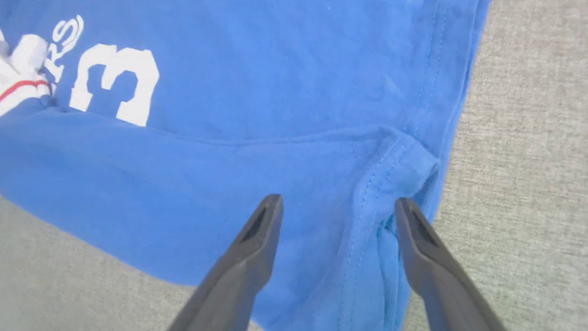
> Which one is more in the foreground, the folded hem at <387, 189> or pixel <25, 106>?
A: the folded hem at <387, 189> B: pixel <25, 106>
A
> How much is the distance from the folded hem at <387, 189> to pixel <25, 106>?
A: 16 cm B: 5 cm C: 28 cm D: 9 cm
C
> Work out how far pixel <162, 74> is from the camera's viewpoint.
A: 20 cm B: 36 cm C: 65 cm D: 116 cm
A
